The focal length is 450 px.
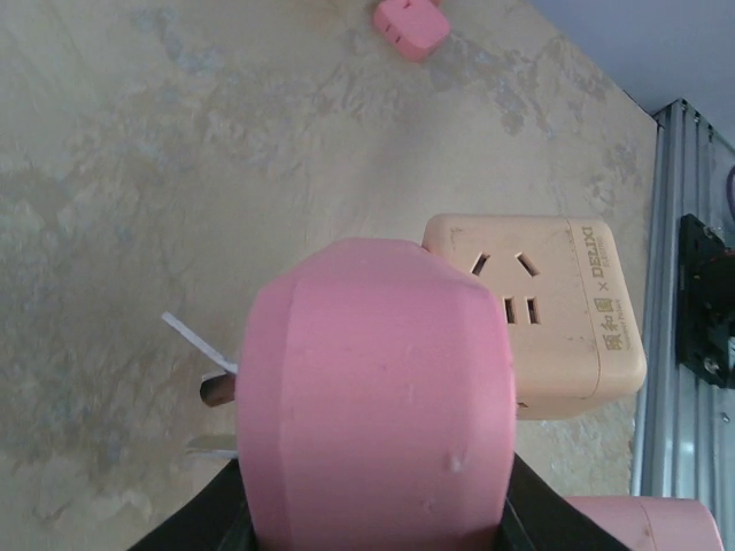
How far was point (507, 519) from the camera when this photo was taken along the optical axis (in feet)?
0.206

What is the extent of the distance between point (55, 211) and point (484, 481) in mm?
250

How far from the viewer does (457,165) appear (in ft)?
1.241

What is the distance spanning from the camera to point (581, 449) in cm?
33.8

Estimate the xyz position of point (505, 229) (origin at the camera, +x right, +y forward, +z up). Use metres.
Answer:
(0.041, 0.136, 0.015)

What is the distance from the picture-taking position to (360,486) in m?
0.061

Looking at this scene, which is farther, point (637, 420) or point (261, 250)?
point (637, 420)

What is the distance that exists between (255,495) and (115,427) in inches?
7.25

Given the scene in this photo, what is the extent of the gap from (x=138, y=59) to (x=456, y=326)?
0.982 ft

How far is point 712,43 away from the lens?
0.570 metres

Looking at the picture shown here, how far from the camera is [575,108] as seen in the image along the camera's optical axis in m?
0.502

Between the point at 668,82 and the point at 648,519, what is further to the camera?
the point at 668,82

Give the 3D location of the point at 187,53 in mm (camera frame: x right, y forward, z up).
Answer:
(-120, 293, 148)

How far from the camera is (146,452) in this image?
211 millimetres

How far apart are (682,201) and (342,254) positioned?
0.608 m

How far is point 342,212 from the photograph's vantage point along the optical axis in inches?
12.16

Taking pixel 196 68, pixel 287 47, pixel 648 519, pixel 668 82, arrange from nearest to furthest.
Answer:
pixel 648 519 < pixel 196 68 < pixel 287 47 < pixel 668 82

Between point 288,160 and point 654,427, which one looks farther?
point 654,427

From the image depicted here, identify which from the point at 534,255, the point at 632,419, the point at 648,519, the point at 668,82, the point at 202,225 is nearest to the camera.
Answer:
the point at 648,519

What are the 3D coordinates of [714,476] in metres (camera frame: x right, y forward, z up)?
(0.311, 0.399, -0.180)

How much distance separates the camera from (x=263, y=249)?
10.73 inches

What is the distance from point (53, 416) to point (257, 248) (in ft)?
0.429

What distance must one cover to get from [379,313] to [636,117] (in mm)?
644
